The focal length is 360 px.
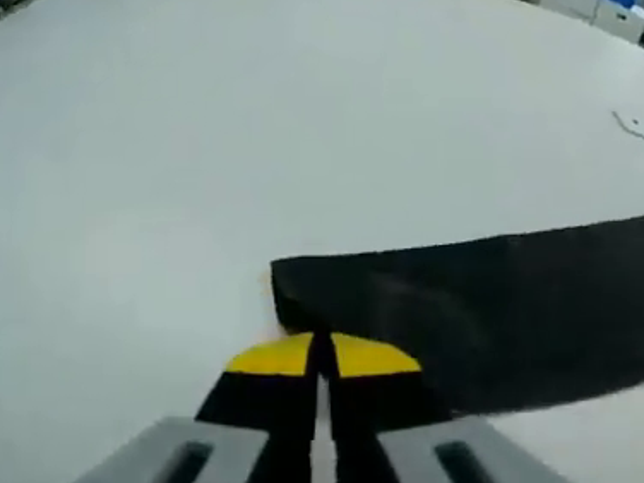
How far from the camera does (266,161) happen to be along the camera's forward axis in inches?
9.64

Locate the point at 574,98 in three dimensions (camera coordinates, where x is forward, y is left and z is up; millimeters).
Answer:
(337, -312, 161)

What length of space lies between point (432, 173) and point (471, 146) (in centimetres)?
5.5

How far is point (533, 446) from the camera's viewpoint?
130mm

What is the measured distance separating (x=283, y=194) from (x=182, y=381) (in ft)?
0.42

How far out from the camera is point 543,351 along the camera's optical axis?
15.6 centimetres

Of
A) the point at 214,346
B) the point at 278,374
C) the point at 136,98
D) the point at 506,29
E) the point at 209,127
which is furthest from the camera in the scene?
the point at 506,29

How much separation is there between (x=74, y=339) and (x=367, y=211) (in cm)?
18.7

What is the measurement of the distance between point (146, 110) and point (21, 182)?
5.32 inches

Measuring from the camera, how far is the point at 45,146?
0.834 feet

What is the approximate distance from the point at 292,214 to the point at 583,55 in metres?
0.61

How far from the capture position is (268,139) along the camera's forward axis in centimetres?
26.1

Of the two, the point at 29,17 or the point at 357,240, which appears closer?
the point at 357,240

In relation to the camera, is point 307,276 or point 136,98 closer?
point 307,276

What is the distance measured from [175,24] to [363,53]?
0.983 ft

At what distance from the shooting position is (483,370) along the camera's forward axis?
5.87 inches

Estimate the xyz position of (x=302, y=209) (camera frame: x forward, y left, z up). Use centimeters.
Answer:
(21.9, 1.2, 1.9)

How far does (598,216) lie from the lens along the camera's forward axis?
0.22 meters

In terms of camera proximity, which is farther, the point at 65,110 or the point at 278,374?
the point at 65,110

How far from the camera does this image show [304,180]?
234 mm

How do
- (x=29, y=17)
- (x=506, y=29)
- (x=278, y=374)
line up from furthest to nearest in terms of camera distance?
(x=29, y=17) > (x=506, y=29) > (x=278, y=374)

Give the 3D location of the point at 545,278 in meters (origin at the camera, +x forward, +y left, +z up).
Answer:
(0.183, -0.130, -0.026)

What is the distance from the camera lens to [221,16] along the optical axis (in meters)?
0.45
